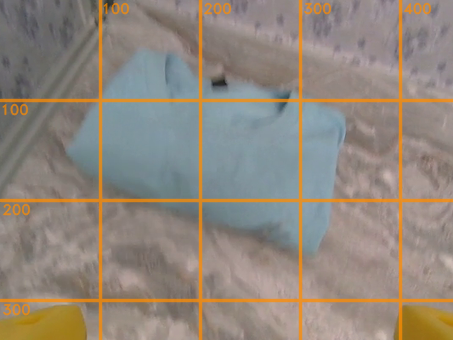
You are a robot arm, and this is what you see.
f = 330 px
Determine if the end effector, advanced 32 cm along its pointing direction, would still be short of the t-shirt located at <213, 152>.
No.
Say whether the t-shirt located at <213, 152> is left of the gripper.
Yes.
